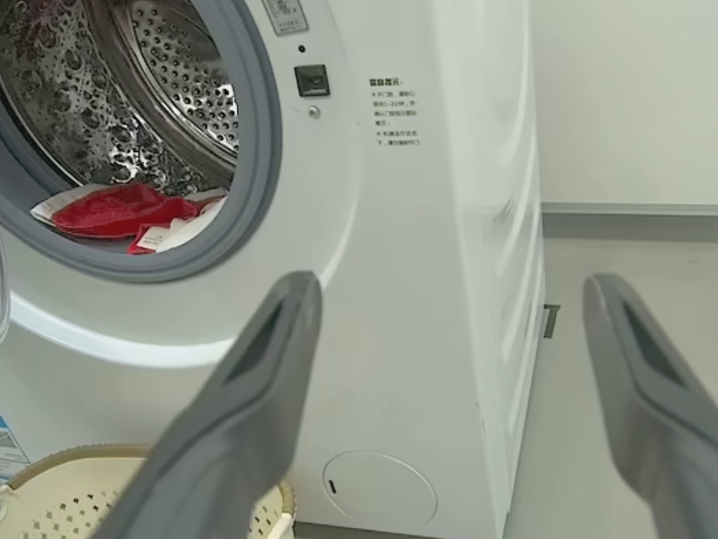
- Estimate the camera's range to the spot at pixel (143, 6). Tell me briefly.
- About 824 millimeters from the camera.
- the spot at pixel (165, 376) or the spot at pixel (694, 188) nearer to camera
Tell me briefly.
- The spot at pixel (165, 376) sits closer.
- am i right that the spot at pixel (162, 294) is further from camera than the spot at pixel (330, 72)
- Yes.
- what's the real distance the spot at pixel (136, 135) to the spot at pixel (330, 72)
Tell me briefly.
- About 402 millimeters, straight-line.
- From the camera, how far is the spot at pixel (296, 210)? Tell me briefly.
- I'd say 515 millimeters.
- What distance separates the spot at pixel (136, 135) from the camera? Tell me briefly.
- Approximately 784 millimeters.
